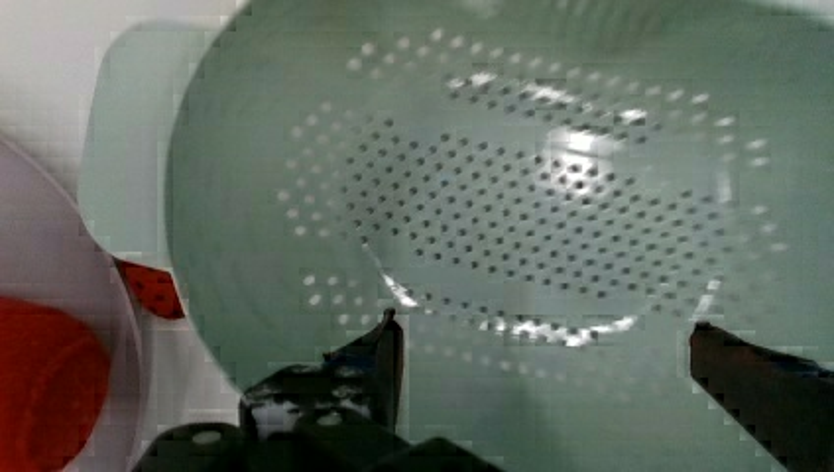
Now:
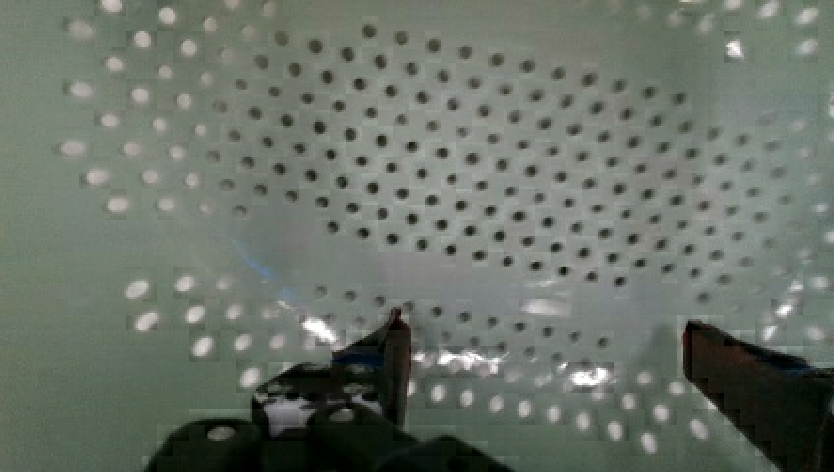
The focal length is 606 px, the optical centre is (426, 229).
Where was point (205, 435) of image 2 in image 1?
on the gripper
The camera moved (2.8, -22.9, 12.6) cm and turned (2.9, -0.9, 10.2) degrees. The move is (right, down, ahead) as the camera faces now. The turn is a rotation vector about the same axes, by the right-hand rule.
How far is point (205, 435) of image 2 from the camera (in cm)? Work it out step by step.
Same point in image 1: it moves with the camera, so can't triangulate
Depth by eye ≈ 9.7 cm
